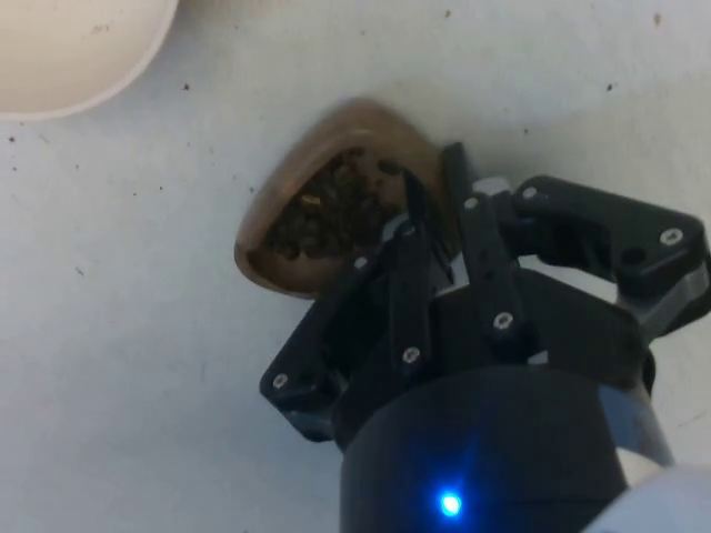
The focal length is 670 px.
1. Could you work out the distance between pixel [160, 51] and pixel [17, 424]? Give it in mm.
272 mm
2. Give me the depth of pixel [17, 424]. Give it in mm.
409 mm
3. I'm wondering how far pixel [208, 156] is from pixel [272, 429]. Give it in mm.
184 mm
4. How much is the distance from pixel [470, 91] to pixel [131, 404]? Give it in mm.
262 mm
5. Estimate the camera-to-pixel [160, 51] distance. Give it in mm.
245 mm
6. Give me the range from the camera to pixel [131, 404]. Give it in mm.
388 mm
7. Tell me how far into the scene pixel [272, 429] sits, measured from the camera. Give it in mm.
395 mm
